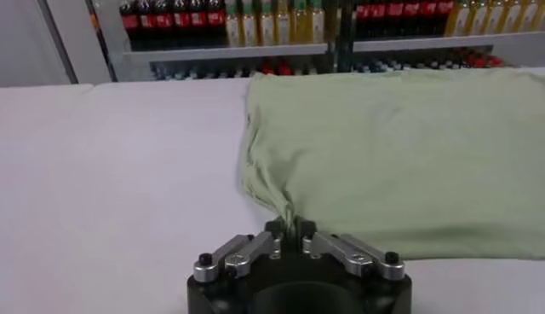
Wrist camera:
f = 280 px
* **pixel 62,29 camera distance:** 6 feet
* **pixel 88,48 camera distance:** 6 feet
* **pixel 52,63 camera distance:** 6 feet
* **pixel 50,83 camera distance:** 6 feet
